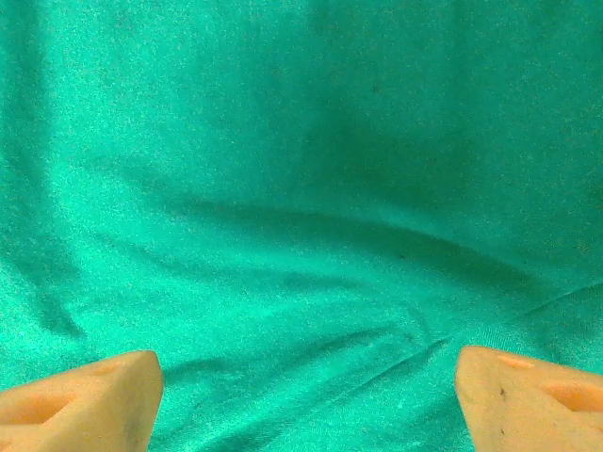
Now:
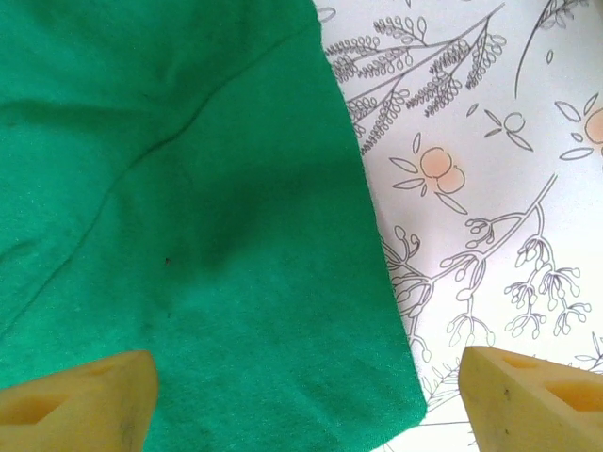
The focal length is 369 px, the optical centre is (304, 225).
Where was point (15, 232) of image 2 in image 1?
[348, 329]
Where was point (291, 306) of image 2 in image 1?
out of view
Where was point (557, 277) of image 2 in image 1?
out of view
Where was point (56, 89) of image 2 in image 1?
[425, 229]
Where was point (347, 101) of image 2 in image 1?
out of view
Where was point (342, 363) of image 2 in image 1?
out of view
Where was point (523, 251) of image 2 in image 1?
out of view
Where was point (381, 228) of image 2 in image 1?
out of view
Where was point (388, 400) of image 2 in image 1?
out of view
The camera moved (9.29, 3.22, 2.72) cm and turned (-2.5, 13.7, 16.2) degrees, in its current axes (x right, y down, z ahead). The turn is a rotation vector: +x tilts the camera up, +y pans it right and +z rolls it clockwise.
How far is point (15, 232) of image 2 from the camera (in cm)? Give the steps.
Match in image 1: (348, 329)
Lens distortion: small
Corrected for the turn = (348, 329) rotated by (2.5, -13.7, -16.2) degrees = (285, 307)
Shift in x = 285 − 15 = 270 px
Pixels from centre = 285 − 304 = -19 px
Depth = (focal length × move right − pixels from centre × move ahead) ÷ shift = (369 × 9.29 − (-19) × 2.72) ÷ 270 = (3428.01 − (-51.68)) ÷ 270 = 3479.69 ÷ 270 = 12.9 cm
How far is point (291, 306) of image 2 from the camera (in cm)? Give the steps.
Match in image 1: out of view, so can't triangulate
Depth by eye ≈ 12.9 cm
